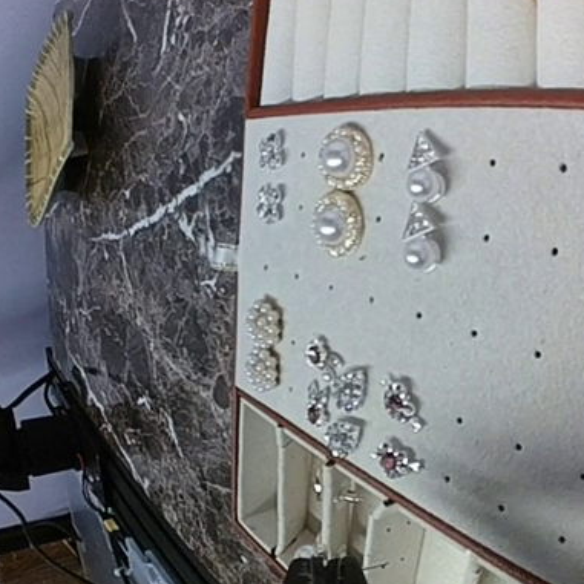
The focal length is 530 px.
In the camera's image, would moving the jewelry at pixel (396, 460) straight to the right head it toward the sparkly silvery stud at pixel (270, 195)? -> no
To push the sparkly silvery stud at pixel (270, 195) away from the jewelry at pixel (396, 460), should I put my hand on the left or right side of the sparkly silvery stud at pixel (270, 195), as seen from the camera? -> right
